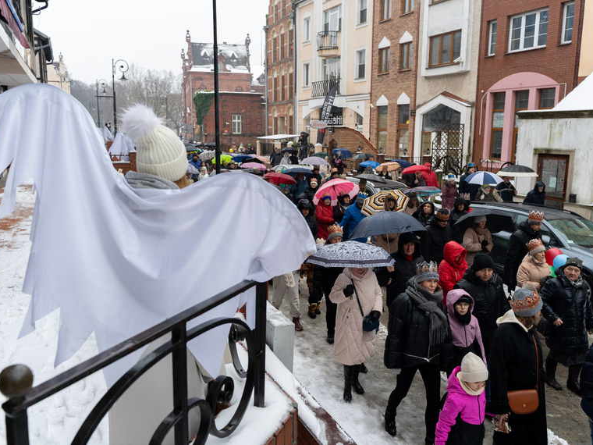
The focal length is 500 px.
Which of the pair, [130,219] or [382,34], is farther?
[382,34]

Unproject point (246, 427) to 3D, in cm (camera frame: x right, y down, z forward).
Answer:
(-26, 106, 260)

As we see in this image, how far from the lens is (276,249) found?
7.74ft

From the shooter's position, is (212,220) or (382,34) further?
(382,34)

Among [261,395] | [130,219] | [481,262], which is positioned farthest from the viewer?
[481,262]

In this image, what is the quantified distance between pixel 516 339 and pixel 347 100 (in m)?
31.7

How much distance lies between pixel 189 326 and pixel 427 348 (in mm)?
3170

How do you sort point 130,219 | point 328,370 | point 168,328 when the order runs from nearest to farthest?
1. point 168,328
2. point 130,219
3. point 328,370

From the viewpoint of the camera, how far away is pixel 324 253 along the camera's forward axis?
6.09m

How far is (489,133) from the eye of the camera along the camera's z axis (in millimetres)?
23343

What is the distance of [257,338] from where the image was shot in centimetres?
260

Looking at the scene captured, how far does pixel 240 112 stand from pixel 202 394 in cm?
6114

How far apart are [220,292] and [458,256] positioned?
5017 mm

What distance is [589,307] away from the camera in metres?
6.23

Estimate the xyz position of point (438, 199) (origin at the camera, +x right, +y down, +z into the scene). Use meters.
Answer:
(4.81, -0.78, 16.87)

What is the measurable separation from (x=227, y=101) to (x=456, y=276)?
57064 millimetres

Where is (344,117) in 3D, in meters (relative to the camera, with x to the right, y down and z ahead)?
(3.43, -7.50, 35.73)

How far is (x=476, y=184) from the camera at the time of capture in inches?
550

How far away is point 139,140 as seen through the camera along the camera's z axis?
8.61 ft

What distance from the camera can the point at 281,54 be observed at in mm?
45885

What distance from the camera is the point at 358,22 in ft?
108

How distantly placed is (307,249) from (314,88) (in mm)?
37740

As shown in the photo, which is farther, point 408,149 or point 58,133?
point 408,149
